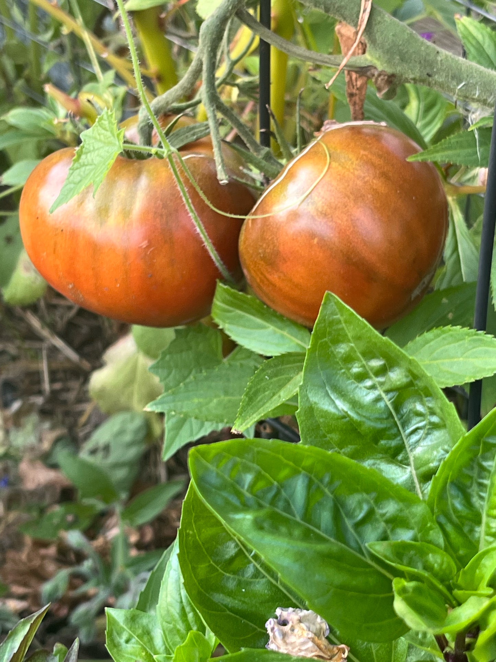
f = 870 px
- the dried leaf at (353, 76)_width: 1.4 cm
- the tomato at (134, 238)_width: 9.2 cm
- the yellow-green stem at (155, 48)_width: 1.5 cm
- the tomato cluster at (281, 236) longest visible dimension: 17.0 cm
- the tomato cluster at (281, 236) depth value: 33.7 cm
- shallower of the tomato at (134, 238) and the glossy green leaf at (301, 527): the glossy green leaf
